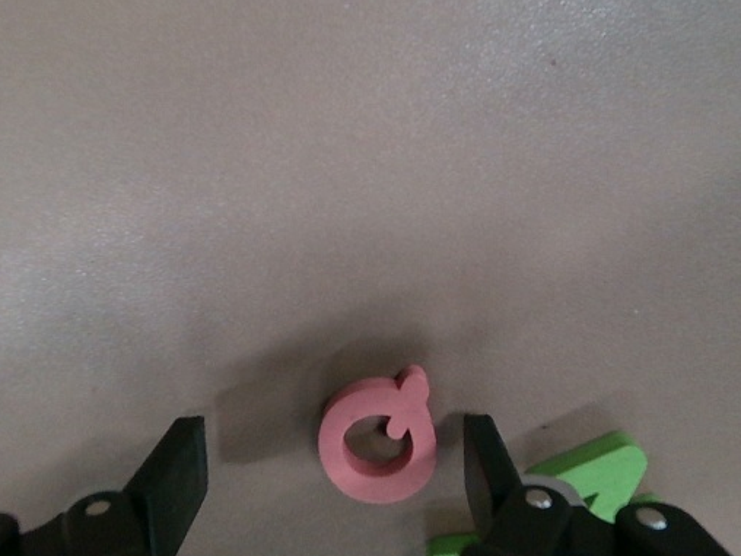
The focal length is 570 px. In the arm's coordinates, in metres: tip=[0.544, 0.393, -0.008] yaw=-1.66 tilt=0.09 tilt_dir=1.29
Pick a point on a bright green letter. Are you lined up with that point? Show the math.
Bright green letter: pixel (585, 477)
Going straight down, the gripper lands at: (333, 435)
Offset right in the image ≈ 0.069 m
Offset up in the image ≈ -0.006 m
Image right, in the arm's axes = (cos(yaw), sin(yaw)) = (cos(-1.66), sin(-1.66)) = (-0.089, -0.996)
Image up, in the arm's axes = (-sin(yaw), cos(yaw)) = (0.996, -0.089)
Move = offset right × image right + offset up × image up = 0.069 × (-0.089, -0.996) + (-0.006) × (0.996, -0.089) = (-0.012, -0.068) m
Goal = tip + move = (0.544, 0.393) + (-0.012, -0.068) = (0.532, 0.325) m
Length of the move = √((-0.012)² + (-0.068)²) = 0.069 m
Lined up (within 0.02 m)? 0.069 ≥ 0.02, so no
